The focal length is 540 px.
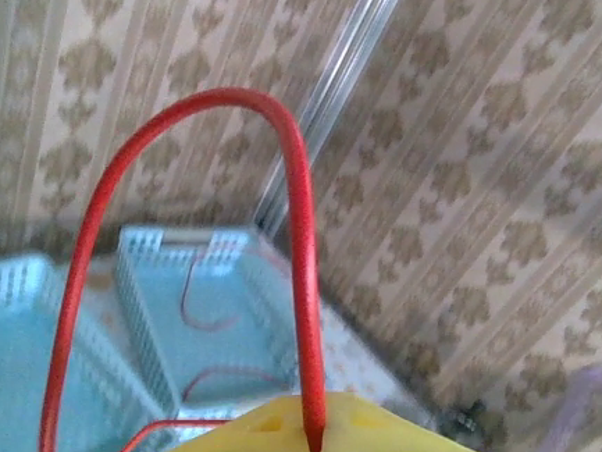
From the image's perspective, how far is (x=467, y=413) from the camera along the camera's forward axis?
692 millimetres

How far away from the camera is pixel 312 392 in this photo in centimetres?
7.9

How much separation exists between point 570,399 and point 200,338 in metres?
0.524

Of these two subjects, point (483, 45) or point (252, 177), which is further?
point (252, 177)

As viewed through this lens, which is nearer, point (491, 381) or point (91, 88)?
point (91, 88)

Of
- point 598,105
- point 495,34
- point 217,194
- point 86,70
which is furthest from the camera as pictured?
point 217,194

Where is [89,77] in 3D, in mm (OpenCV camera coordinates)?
(-242, -171, 621)

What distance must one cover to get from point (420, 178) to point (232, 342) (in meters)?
0.382

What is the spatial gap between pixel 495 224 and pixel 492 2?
0.310 meters

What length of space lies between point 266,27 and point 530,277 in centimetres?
51.1

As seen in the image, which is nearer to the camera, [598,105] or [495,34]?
[598,105]

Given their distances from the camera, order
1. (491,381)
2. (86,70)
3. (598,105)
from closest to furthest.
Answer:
(86,70), (598,105), (491,381)

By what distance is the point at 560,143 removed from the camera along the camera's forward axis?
0.708 metres

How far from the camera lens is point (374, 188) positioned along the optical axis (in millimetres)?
912

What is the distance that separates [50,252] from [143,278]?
0.133 m

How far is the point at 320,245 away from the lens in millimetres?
1015

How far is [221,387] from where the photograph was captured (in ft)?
2.328

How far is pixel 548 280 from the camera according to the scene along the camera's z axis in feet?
2.442

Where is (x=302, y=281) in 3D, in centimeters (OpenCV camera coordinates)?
(0.0, 0.8, 7.8)

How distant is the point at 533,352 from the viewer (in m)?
0.775

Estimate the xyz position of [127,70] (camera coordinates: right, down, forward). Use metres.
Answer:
(-0.208, -0.187, 0.650)

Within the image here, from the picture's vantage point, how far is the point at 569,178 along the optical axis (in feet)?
2.320

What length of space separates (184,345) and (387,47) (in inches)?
21.45
